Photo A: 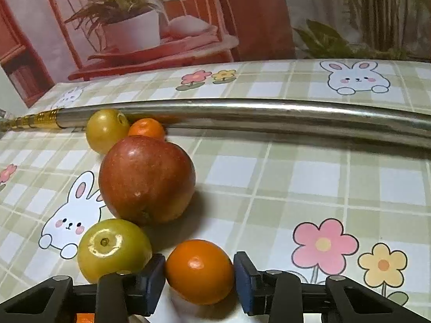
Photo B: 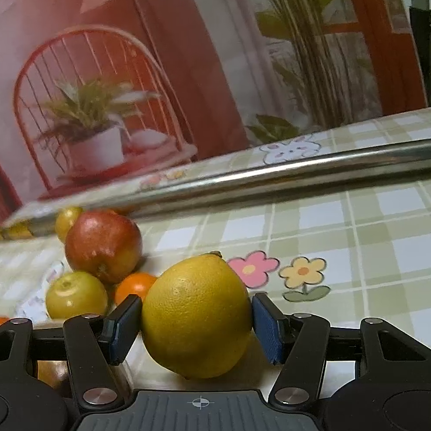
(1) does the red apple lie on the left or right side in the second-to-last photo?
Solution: left
